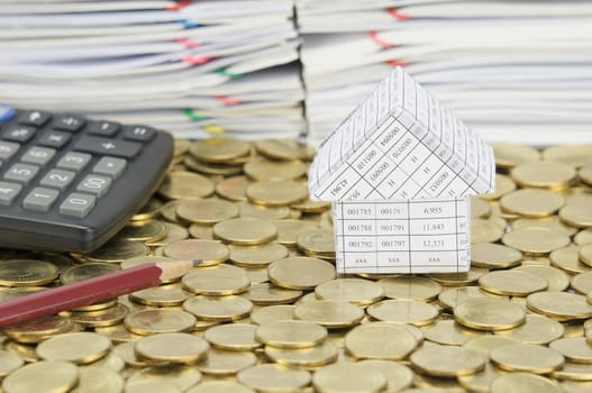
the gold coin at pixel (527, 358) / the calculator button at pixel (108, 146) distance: 18 cm
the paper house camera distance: 56 cm
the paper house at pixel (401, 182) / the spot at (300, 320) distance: 6 cm
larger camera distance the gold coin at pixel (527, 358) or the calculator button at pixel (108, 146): The calculator button
